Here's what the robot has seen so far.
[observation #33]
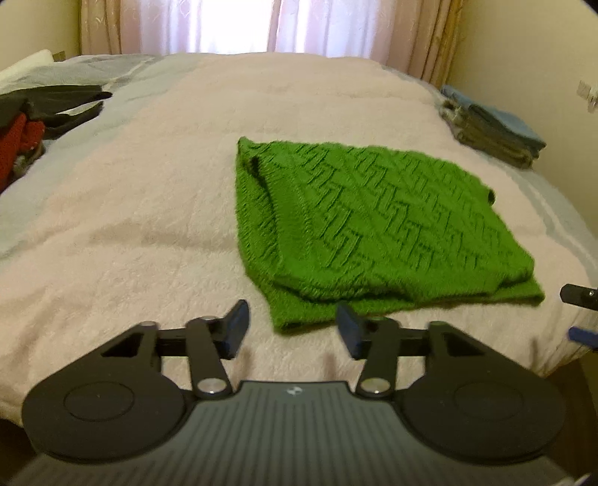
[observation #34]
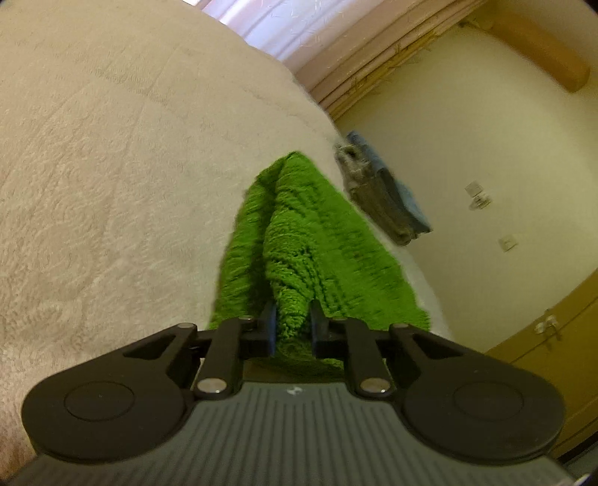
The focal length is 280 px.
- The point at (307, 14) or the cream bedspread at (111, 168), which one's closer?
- the cream bedspread at (111, 168)
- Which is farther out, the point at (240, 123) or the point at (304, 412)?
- the point at (240, 123)
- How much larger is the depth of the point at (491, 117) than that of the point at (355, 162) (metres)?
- about 0.59 m
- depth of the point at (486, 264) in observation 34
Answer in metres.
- about 1.30 m
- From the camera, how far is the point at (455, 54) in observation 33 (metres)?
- about 1.45 m
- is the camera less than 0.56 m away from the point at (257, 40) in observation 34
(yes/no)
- no
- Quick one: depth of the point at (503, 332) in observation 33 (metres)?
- about 0.22 m
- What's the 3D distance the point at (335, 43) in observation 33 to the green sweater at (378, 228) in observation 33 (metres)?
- about 1.73 m
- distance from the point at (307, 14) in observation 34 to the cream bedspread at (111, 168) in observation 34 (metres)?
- about 1.71 m
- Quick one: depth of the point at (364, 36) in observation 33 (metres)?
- about 1.43 m
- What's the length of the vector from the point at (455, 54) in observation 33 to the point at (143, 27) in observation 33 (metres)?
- about 2.07 m
